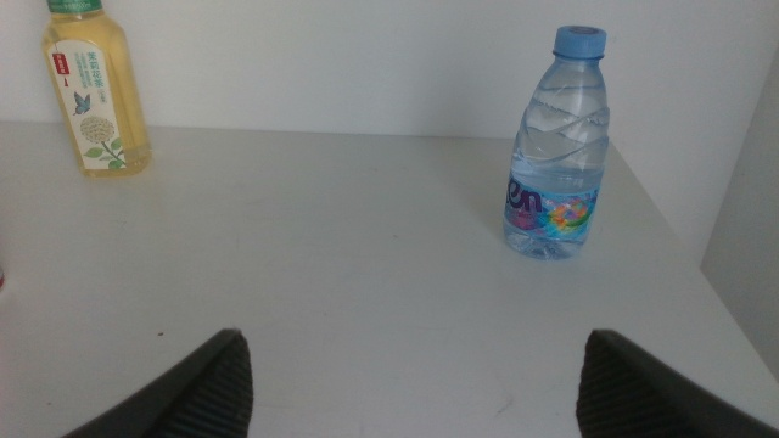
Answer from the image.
Which side edge of the image is the bottle at (561, 144) close to, left or right?
Right
Which vertical edge of the frame is the closest one to the bottle at (561, 144), left or right?
Right
If you slide a card upward over the picture from the bottom, which of the bottle at (561, 144) or the blue cap at (579, 41) disappears sooner?
The bottle
To keep a napkin apart from the blue cap at (579, 41), which side of the photo, right or left, should it be placed on?
Left
